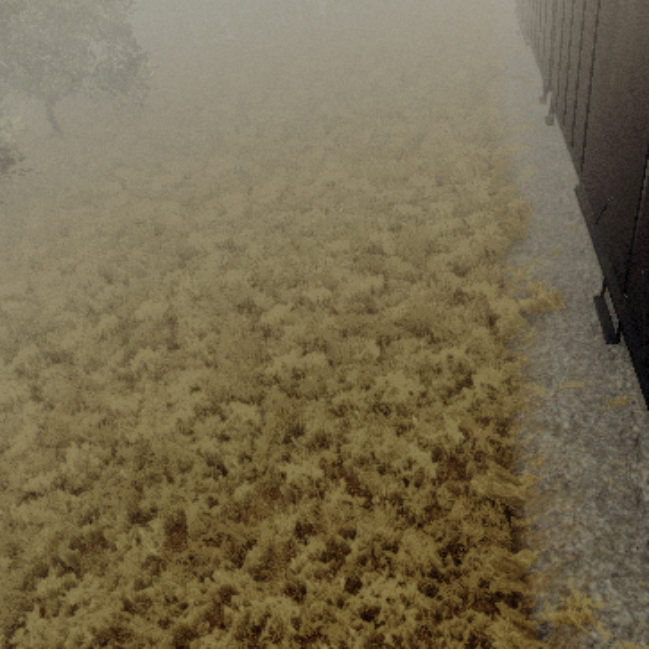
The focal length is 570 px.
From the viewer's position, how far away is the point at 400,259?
12.6 metres

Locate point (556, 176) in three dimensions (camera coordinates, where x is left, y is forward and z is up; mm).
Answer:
(-5725, 14228, 3626)

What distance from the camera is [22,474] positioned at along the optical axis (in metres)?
8.85

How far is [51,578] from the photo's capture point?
24.2 feet

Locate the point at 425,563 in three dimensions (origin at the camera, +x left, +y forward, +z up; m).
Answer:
(-1.22, 6.75, -2.87)

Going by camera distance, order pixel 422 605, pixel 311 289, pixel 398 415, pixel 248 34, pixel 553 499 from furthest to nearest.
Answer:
pixel 248 34 > pixel 311 289 > pixel 398 415 > pixel 553 499 > pixel 422 605

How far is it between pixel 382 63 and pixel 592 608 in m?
27.2

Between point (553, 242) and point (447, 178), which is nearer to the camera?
point (553, 242)

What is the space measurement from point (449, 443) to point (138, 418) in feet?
17.0

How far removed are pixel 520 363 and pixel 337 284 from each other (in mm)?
4631

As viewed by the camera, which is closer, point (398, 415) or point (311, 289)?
point (398, 415)

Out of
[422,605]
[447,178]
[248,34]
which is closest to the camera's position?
[422,605]

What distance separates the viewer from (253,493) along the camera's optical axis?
8249 millimetres

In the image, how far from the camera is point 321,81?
1087 inches

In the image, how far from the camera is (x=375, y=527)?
23.6 feet

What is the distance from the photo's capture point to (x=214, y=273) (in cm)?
1346

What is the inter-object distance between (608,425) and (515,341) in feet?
7.63

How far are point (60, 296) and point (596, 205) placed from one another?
37.1ft

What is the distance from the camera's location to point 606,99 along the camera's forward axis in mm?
8650

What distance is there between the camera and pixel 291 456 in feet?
28.6

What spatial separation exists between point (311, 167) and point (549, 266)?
30.4 ft

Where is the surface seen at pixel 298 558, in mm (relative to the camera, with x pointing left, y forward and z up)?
(326, 7148, -2964)

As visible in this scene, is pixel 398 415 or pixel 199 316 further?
pixel 199 316
